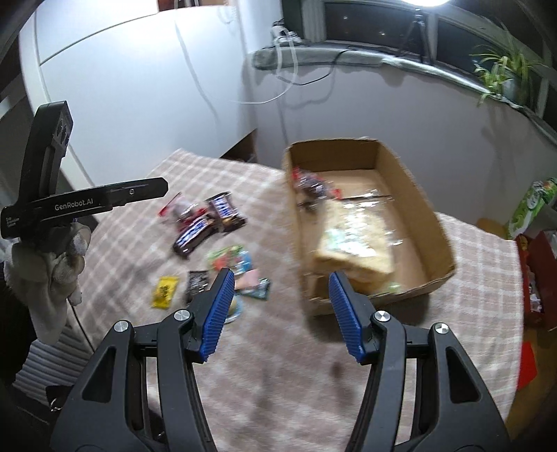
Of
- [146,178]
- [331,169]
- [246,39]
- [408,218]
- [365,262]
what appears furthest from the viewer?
[246,39]

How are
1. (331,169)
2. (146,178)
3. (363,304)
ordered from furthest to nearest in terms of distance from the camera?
(146,178) → (331,169) → (363,304)

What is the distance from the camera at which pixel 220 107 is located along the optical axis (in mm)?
596

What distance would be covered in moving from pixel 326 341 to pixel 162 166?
48.6 centimetres

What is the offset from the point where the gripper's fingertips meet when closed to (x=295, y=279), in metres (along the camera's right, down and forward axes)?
(0.017, 0.033, 0.116)

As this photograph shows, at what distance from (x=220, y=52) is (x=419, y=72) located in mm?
580

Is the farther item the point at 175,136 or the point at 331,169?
the point at 175,136

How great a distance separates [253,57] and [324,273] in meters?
0.717

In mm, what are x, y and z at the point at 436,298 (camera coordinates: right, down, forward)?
(190, 97, 197)

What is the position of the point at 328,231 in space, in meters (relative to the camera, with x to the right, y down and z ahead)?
(0.047, 0.012, 0.202)

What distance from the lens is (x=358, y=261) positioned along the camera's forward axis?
0.569 ft

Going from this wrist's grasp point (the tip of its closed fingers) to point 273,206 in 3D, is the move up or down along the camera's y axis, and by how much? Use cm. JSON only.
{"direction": "up", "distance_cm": 5.7}

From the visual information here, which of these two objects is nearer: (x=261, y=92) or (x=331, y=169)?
(x=331, y=169)

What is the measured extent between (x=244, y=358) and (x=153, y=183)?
7.49 inches

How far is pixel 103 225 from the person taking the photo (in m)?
0.340

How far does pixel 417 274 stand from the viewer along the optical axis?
217 millimetres

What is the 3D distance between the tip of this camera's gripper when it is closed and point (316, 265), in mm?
59

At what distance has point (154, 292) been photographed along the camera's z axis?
9.39 inches

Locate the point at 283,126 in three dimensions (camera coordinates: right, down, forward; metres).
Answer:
(0.014, -0.344, 0.741)

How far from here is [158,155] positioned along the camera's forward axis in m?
0.467

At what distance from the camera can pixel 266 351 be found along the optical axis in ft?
0.618

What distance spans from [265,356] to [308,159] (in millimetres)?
297

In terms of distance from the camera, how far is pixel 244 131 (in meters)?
0.754

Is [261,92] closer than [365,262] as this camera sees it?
No

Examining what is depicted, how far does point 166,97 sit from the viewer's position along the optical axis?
0.419 m

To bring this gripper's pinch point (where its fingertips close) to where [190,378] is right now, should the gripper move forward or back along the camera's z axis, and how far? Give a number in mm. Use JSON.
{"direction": "back", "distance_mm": 81}

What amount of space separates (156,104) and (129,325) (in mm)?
524
